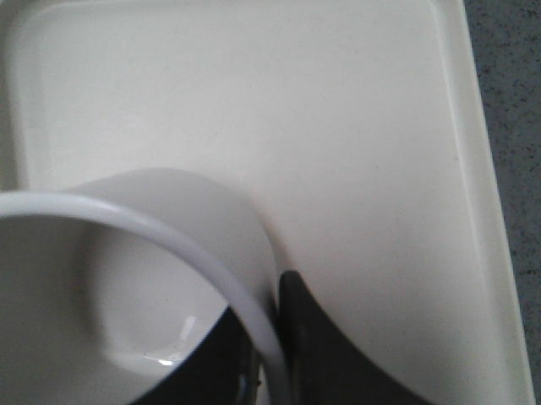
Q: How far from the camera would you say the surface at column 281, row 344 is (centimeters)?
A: 9.3cm
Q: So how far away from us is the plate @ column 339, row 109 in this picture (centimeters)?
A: 20.2cm
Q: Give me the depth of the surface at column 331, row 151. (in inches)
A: 7.9in
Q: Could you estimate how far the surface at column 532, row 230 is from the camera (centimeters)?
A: 21.0cm
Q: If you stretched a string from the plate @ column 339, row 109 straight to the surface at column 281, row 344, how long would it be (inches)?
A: 5.3in
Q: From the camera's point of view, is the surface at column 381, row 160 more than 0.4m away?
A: No
